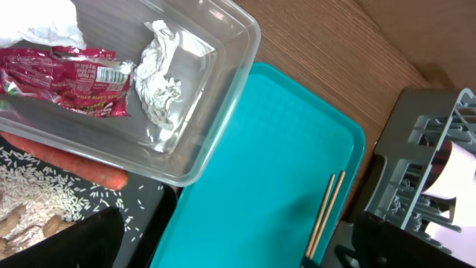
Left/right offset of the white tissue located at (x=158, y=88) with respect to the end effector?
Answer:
I'd say 9.4 cm left.
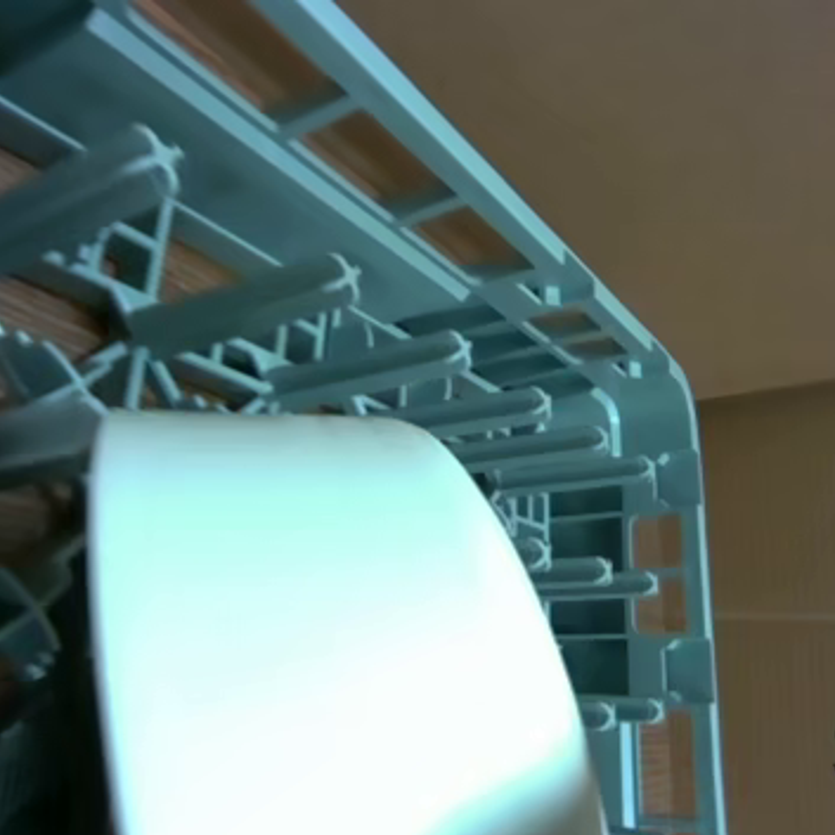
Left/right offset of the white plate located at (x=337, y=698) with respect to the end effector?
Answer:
I'd say 1.4 cm left.
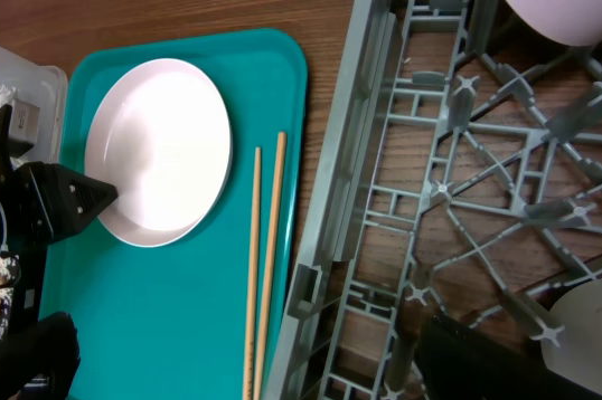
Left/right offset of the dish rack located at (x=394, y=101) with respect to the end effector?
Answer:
I'd say 10.6 cm right.
